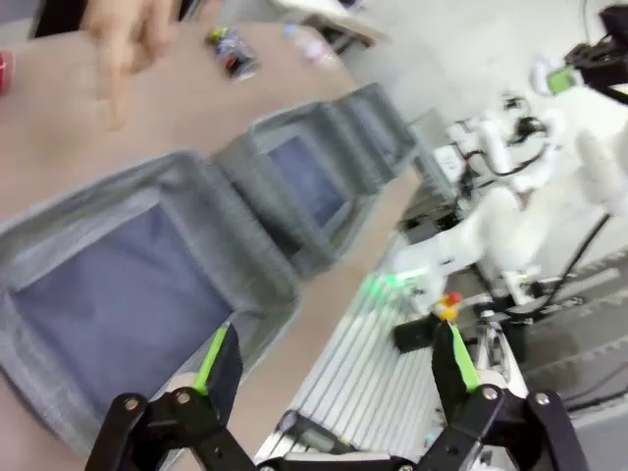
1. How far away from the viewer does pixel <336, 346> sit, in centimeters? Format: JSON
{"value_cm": 72.4}
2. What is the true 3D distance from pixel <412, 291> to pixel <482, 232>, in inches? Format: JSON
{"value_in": 10.2}
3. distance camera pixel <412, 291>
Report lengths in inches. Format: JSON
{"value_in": 38.5}
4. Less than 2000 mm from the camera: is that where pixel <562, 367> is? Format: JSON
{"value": false}
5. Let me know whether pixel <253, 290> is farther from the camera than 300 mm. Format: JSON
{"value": true}
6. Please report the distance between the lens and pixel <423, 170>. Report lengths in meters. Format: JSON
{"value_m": 1.957}
